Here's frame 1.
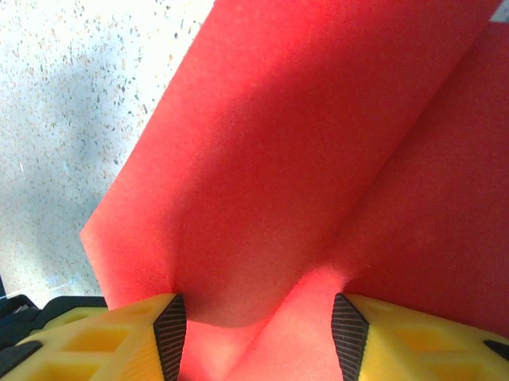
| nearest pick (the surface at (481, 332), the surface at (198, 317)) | surface at (481, 332) |
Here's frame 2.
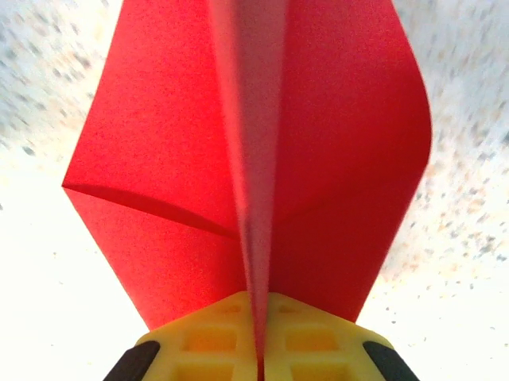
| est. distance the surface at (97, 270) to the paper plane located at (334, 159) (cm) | 10.1 |
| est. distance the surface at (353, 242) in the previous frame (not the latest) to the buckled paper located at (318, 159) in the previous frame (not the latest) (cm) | 2.4 |
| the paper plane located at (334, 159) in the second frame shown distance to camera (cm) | 8.7 |
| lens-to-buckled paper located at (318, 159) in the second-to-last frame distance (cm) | 7.8 |
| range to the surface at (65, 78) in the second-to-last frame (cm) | 19.2 |
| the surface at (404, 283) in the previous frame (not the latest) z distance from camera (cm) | 7.7 |
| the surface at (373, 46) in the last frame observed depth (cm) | 8.5 |
